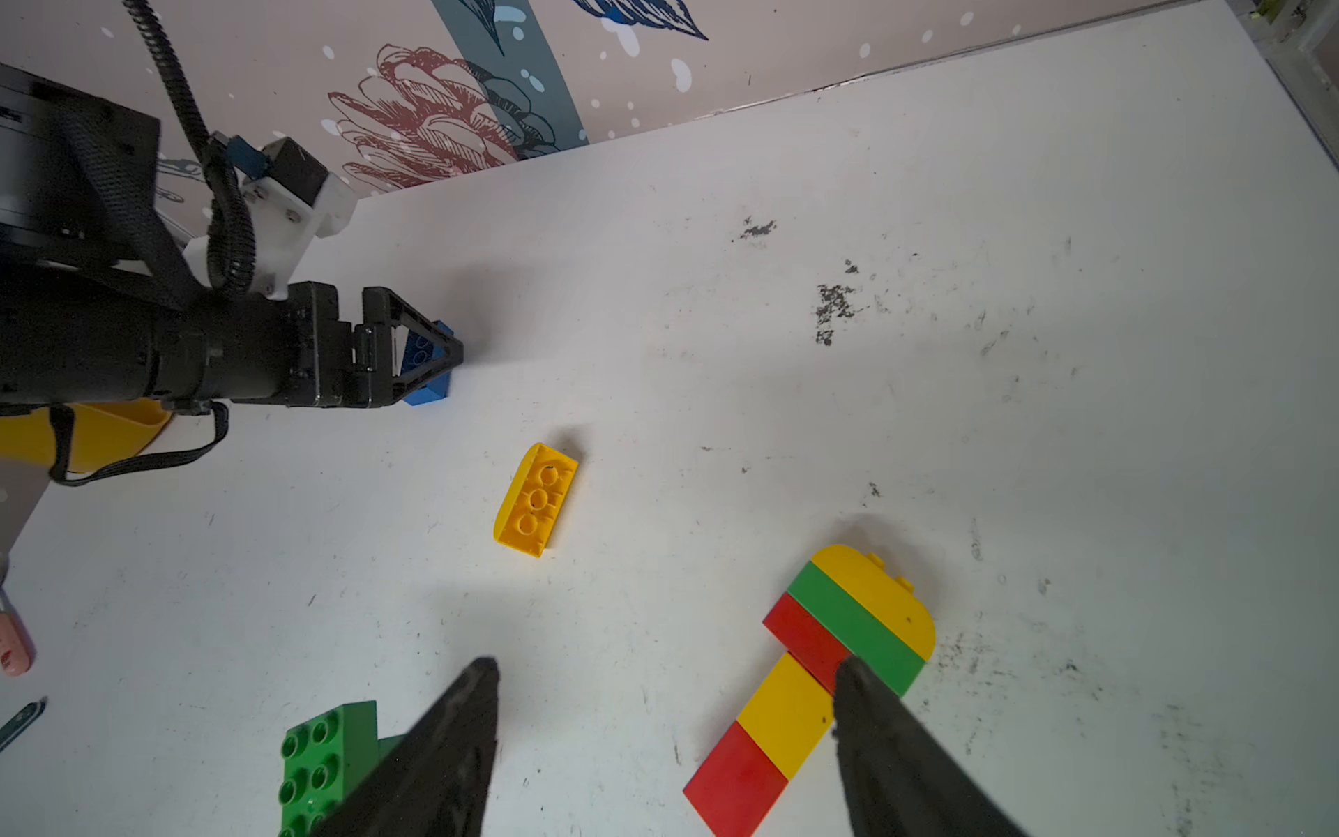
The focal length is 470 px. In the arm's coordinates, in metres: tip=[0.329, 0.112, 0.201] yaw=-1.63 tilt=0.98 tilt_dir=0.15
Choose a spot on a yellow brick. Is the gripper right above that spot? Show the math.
Yellow brick: at (788, 713)
Where the gripper would land: (762, 680)
Offset right in the picture ≈ 0.011 m
Offset up in the picture ≈ -0.012 m
Picture right, in the arm's axes = (cos(yaw), sin(yaw)) = (cos(-1.63), sin(-1.63)) = (-0.059, -0.998)
Picture up, in the arm's axes = (-sin(yaw), cos(yaw)) = (0.998, -0.059)
Move = offset right * picture right + offset up * picture up = 0.011 * (-0.059, -0.998) + (-0.012) * (0.998, -0.059) = (-0.013, -0.010) m
New position = tip + move = (0.329, 0.112) + (-0.013, -0.010) = (0.316, 0.102) m
Distance to move = sqrt((-0.013)^2 + (-0.010)^2) = 0.016 m
Lined up (within 0.02 m)? 0.016 < 0.02, so yes
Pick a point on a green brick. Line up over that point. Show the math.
Green brick: at (816, 591)
Where the gripper would land: (762, 680)
Offset right in the picture ≈ 0.030 m
Offset up in the picture ≈ 0.037 m
Picture right, in the arm's axes = (cos(yaw), sin(yaw)) = (cos(-1.63), sin(-1.63)) = (-0.059, -0.998)
Picture up, in the arm's axes = (-sin(yaw), cos(yaw)) = (0.998, -0.059)
Move = offset right * picture right + offset up * picture up = 0.030 * (-0.059, -0.998) + 0.037 * (0.998, -0.059) = (0.035, -0.032) m
New position = tip + move = (0.329, 0.112) + (0.035, -0.032) = (0.364, 0.080) m
Distance to move = sqrt(0.035^2 + (-0.032)^2) = 0.047 m
Lined up to begin with (within 0.02 m)? 0.047 >= 0.02, so no
